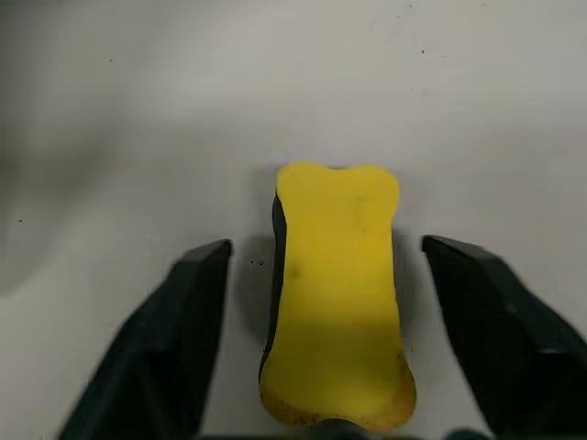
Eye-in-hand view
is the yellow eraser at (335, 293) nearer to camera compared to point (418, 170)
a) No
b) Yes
b
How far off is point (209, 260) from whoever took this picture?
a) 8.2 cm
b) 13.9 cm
a
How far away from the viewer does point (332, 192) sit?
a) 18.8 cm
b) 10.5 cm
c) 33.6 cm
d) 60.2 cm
b
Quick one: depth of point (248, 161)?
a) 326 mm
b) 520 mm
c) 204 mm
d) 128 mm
d
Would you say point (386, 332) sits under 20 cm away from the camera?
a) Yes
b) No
a
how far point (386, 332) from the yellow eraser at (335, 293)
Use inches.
0.6 in.
